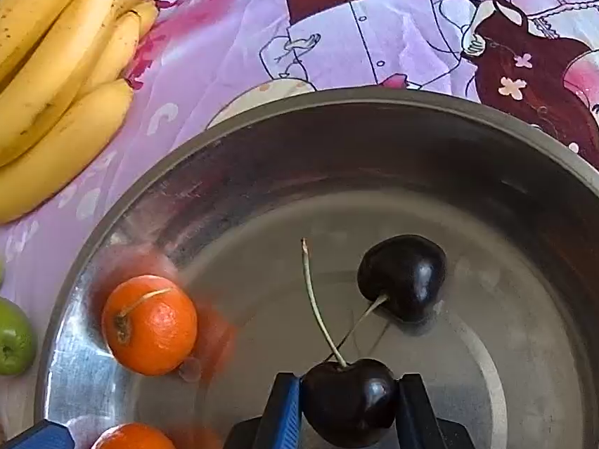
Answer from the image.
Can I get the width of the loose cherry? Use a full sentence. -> Side to side, the width of the loose cherry is about 0.028 m.
